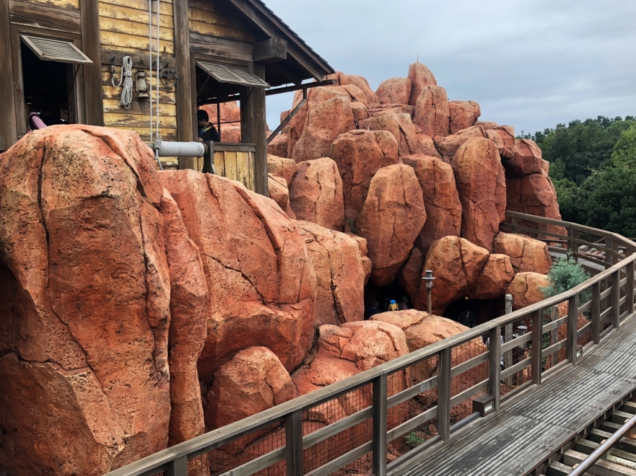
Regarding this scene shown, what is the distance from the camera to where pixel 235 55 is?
11434 mm

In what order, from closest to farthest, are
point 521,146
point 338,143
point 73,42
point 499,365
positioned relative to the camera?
1. point 499,365
2. point 73,42
3. point 338,143
4. point 521,146

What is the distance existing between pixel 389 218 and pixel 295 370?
10.9m

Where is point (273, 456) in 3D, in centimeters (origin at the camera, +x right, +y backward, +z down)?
(-32, -419, 157)

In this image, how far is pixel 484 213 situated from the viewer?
68.2 ft

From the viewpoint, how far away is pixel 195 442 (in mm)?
3699

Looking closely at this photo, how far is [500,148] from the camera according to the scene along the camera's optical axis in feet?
77.8

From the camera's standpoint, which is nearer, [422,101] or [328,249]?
[328,249]

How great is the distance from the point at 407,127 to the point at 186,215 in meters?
17.7

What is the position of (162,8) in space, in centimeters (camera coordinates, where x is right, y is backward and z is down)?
(-274, -1034, -405)

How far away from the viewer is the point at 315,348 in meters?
9.09

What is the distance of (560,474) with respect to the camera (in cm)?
532

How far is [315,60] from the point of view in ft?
39.6

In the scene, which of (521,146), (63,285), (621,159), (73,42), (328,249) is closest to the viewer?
(63,285)

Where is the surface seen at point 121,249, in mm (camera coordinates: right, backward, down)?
(-1608, -4821, 91)

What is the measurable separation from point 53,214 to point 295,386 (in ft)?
14.4

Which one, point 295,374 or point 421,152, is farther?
point 421,152

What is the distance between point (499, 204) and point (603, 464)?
16722 mm

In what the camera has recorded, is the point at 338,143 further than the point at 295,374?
Yes

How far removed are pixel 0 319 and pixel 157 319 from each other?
1.27m

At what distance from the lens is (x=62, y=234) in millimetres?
4663

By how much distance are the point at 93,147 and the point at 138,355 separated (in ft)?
5.86

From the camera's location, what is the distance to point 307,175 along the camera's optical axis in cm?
1843
